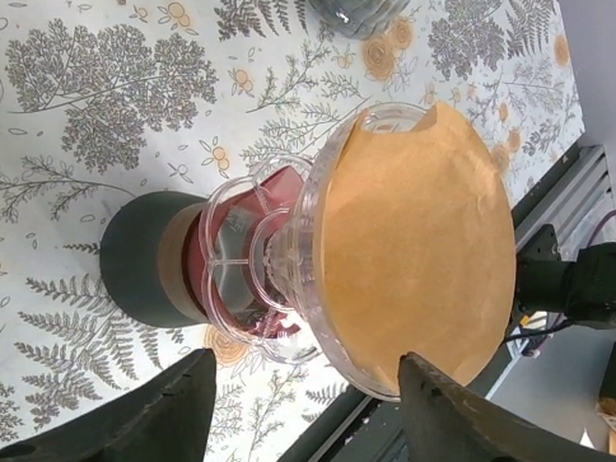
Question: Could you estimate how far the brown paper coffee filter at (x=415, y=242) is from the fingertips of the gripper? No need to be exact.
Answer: About 0.06 m

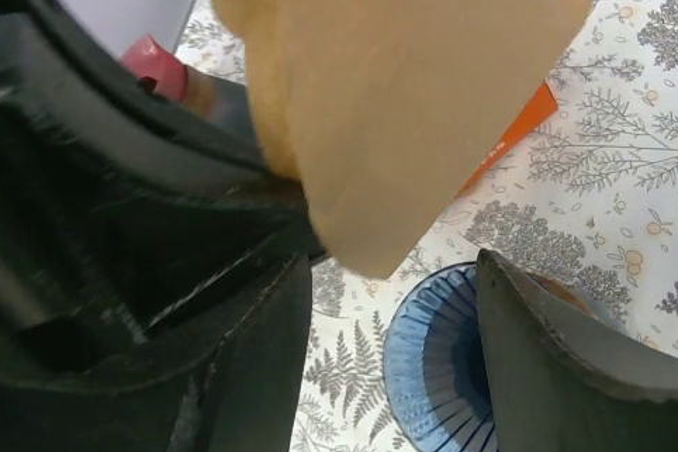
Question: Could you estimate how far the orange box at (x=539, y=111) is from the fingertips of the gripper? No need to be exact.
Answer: About 0.29 m

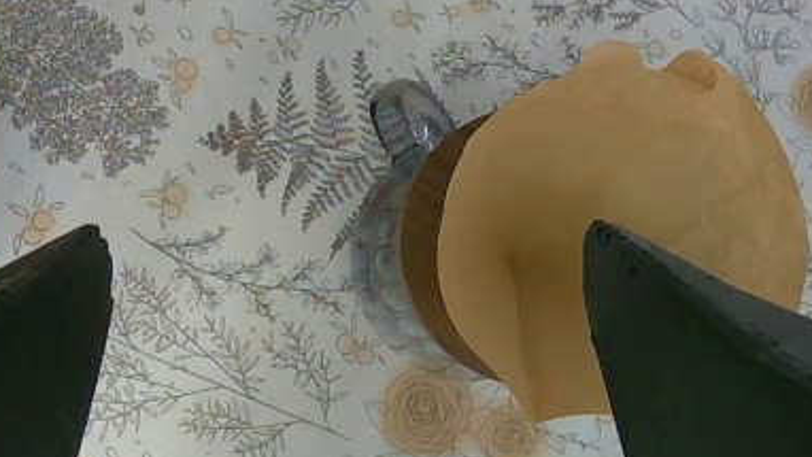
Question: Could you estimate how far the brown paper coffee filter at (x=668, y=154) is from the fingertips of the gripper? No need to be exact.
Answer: About 0.12 m

